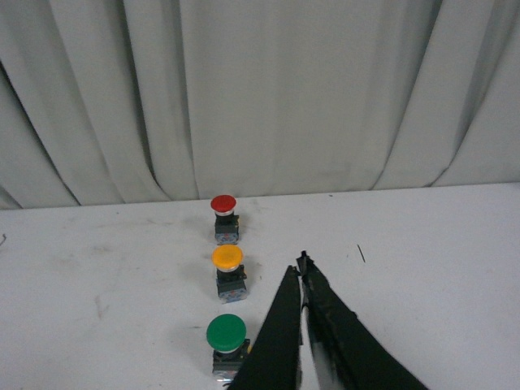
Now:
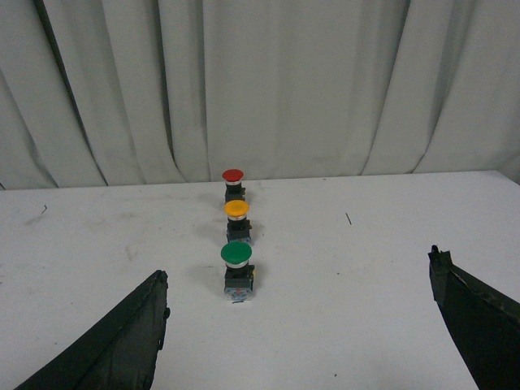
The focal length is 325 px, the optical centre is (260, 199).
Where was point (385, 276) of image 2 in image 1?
[410, 342]
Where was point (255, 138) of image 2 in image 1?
[250, 153]
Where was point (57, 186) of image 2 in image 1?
[20, 207]
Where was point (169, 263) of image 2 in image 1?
[147, 322]
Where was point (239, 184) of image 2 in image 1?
[231, 213]
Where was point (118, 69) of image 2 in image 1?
[76, 75]
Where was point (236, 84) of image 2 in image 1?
[225, 92]
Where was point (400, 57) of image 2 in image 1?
[430, 57]
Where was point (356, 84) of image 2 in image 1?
[373, 90]
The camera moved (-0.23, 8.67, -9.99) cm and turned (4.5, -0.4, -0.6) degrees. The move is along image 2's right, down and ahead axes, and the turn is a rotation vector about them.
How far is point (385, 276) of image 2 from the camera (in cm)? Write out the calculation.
In image 1: (410, 342)
Lens distortion: small
With the camera's turn undone = (410, 342) rotated by (-4.5, 0.4, 0.6) degrees = (417, 376)
Disparity in y = 376 - 276 = 100 px
Pixels from centre = 376 - 199 = 177 px
Depth = (focal length × move down - pixels from centre × move ahead) / disparity = (325 × 8.67 - 177 × (-9.99)) / 100 = (2817.75 - (-1768.23)) / 100 = 4585.98 / 100 = 45.9 cm
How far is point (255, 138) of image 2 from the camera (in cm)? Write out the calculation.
In image 1: (250, 153)
Lens distortion: small
With the camera's turn undone = (250, 153) rotated by (-4.5, 0.4, 0.6) degrees = (253, 179)
Disparity in y = 179 - 138 = 41 px
Pixels from centre = 179 - 199 = -20 px
Depth = (focal length × move down - pixels from centre × move ahead) / disparity = (325 × 8.67 - (-20) × (-9.99)) / 41 = (2817.75 - 199.8) / 41 = 2617.95 / 41 = 63.9 cm
